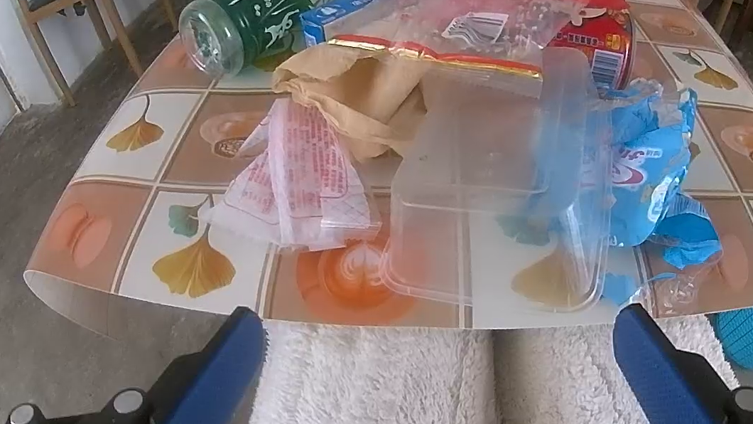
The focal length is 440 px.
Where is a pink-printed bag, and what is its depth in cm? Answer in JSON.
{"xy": [301, 179], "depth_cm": 21.1}
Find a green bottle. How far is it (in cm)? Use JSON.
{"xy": [252, 18], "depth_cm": 29.6}
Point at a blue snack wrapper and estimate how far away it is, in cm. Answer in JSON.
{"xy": [641, 172], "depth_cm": 19.5}
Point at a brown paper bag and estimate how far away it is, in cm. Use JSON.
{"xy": [352, 87], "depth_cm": 24.2}
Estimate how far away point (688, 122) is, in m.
0.188
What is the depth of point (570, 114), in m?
0.236
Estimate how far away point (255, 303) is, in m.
0.201
